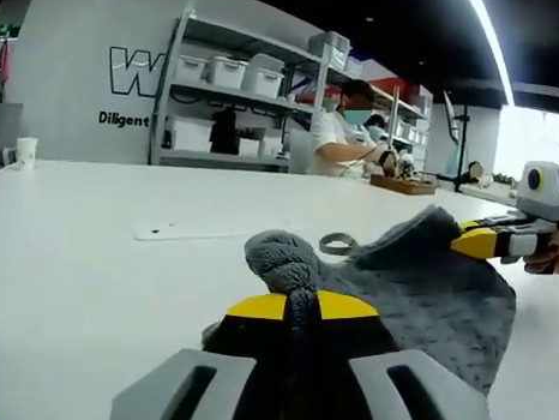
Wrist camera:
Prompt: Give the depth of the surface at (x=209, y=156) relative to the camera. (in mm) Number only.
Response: 2080

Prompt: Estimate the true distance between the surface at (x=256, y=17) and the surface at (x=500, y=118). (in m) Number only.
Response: 5.081

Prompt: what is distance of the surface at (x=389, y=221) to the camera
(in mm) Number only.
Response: 565

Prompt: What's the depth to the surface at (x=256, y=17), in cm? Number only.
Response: 233.3

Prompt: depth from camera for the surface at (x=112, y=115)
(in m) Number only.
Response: 1.914

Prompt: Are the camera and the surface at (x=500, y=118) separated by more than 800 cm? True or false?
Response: false

